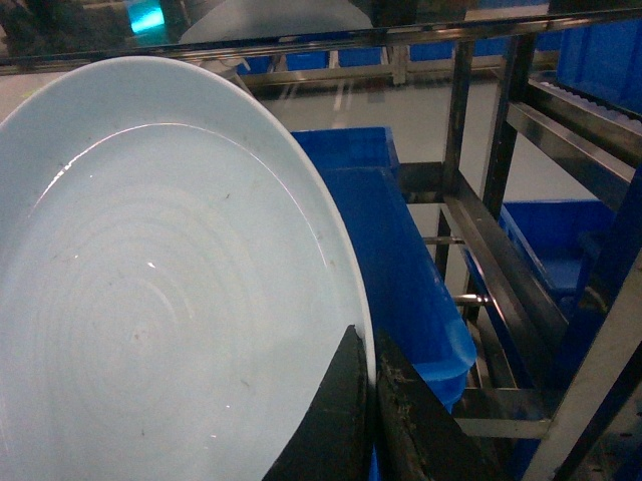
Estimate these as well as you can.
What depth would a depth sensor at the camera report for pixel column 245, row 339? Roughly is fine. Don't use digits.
Five inches.
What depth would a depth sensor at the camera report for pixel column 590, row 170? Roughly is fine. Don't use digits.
Twenty-two inches.
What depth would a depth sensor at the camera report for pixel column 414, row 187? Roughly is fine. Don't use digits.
Forty-three inches.
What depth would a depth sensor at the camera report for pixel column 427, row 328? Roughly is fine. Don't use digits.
Thirteen inches.
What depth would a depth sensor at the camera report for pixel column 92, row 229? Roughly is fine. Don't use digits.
Six inches.
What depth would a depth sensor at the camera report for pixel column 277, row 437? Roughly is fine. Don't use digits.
Four inches.
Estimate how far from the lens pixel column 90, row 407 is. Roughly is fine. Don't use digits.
Five inches.
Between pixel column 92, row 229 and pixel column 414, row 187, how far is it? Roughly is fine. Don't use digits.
Forty inches.
